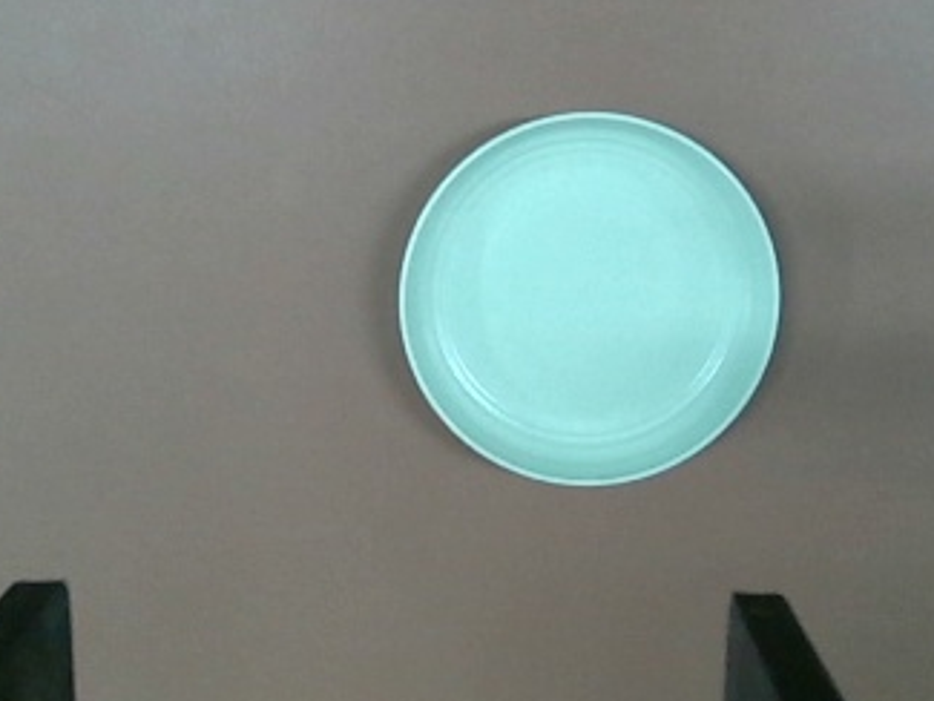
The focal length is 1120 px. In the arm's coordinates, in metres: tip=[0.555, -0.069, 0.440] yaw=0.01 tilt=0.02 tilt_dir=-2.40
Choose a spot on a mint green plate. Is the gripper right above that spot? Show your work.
Mint green plate: pixel (587, 280)
Where the gripper would land: (465, 260)
Gap right in the image ≈ 0.065 m
Gap up in the image ≈ -0.013 m
Image right, in the arm's axes = (cos(yaw), sin(yaw)) = (cos(0.01), sin(0.01)) = (1.000, 0.010)
Image up, in the arm's axes = (-sin(yaw), cos(yaw)) = (-0.010, 1.000)
Move = gap right * image right + gap up * image up = 0.065 * (1.000, 0.010) + (-0.013) * (-0.010, 1.000) = (0.065, -0.012) m
Goal = tip + move = (0.555, -0.069) + (0.065, -0.012) = (0.620, -0.081) m
Distance to move = sqrt(0.065^2 + (-0.012)^2) = 0.066 m
Lined up (within 0.02 m)? 0.066 >= 0.02, so no
